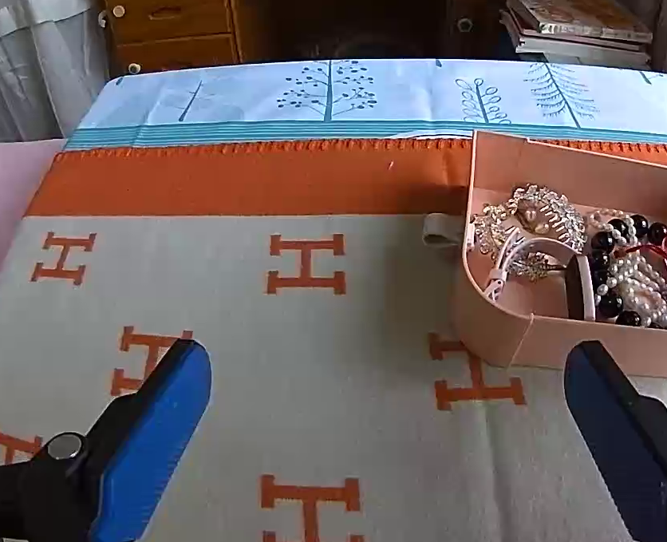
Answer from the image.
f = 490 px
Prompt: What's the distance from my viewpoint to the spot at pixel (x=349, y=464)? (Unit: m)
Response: 0.218

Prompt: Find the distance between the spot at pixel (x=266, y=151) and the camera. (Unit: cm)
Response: 35.6

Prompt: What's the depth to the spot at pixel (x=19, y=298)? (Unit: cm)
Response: 28.7

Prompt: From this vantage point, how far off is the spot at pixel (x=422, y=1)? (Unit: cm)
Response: 115.8

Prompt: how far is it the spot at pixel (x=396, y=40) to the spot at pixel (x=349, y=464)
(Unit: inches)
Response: 51.4

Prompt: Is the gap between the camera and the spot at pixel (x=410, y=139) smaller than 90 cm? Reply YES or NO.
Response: YES.

